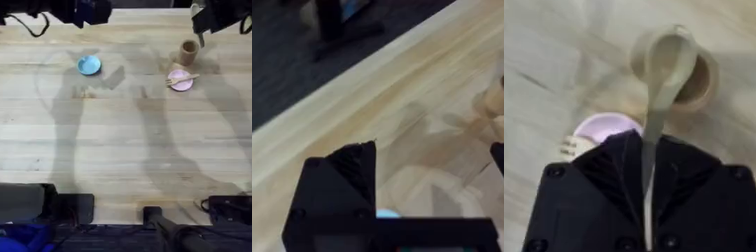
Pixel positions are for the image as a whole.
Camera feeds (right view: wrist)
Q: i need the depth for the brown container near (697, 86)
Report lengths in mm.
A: 276
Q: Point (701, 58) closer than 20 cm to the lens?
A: no
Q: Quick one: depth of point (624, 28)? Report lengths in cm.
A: 35.3
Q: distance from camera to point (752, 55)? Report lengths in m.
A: 0.354
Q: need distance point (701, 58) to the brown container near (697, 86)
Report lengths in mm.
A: 22
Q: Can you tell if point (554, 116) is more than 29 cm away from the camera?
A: yes
